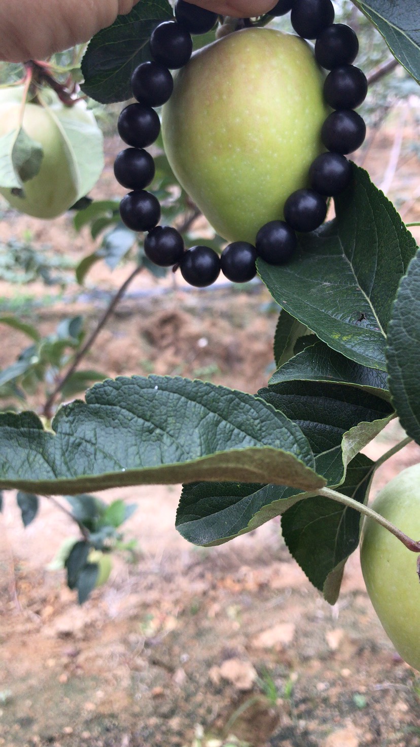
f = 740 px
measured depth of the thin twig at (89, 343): 46.2 centimetres.
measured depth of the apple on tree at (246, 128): 19.3 centimetres.
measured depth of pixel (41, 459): 15.0 centimetres.
